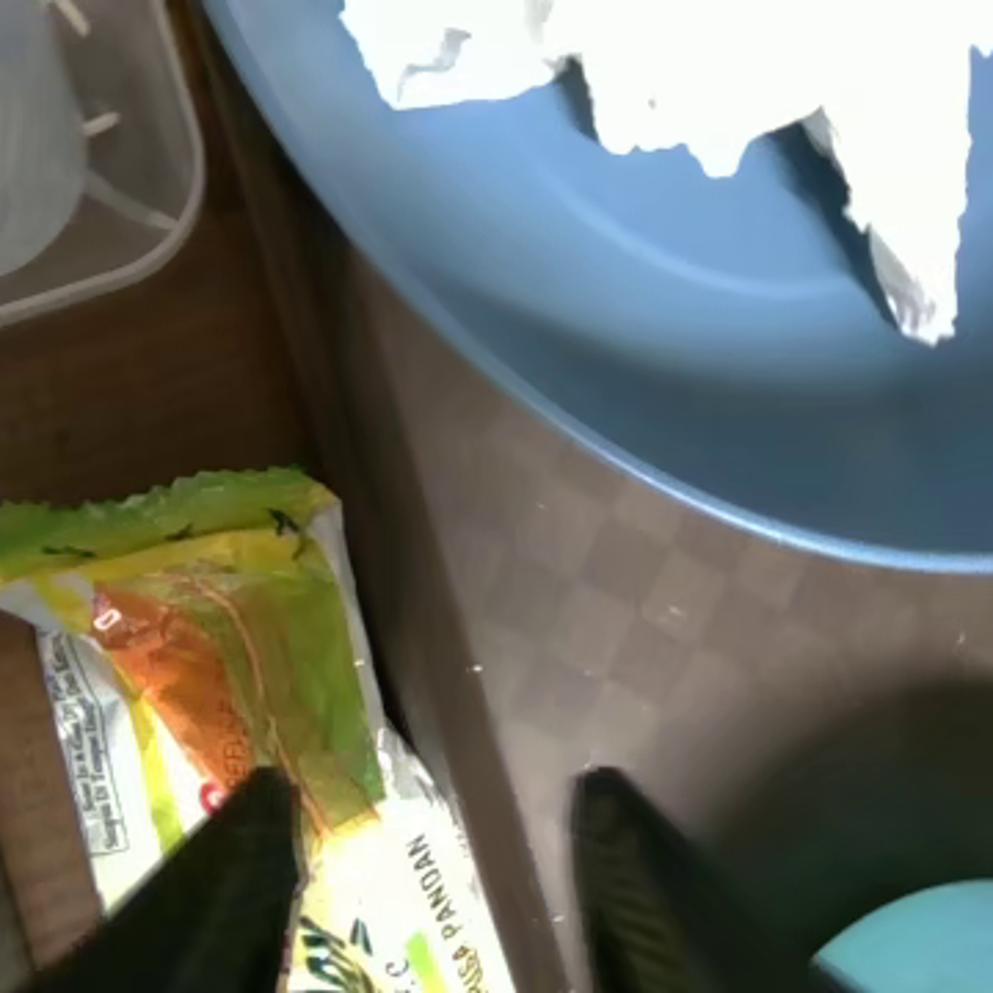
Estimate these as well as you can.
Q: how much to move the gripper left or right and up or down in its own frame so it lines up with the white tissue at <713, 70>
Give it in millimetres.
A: 41 millimetres right, then 71 millimetres up
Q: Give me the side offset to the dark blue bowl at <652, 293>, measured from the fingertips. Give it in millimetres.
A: 37 millimetres right
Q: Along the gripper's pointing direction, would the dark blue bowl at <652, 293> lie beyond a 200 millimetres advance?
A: no
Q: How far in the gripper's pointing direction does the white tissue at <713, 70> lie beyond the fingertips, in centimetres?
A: 7.0 centimetres
